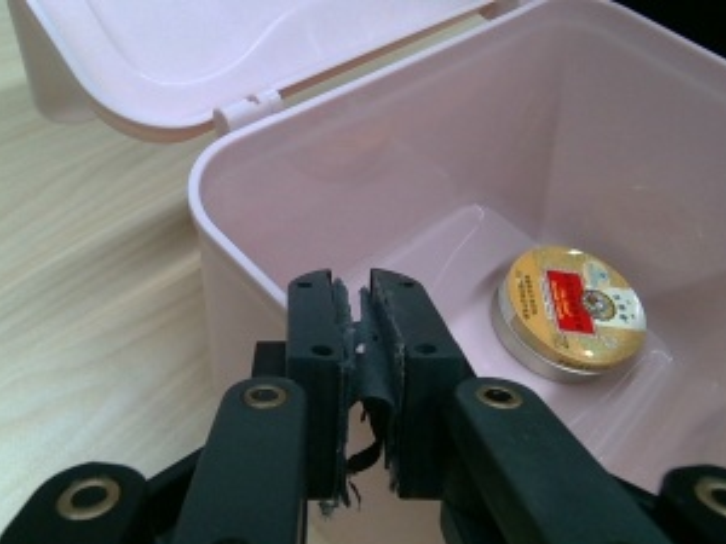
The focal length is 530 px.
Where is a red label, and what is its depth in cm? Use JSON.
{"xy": [565, 281], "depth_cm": 25.8}
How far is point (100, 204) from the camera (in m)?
0.290
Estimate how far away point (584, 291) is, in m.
0.256
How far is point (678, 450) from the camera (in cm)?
24.2
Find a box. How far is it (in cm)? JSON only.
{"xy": [565, 129], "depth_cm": 26.0}
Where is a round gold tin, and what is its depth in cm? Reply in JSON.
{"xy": [569, 317], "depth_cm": 24.6}
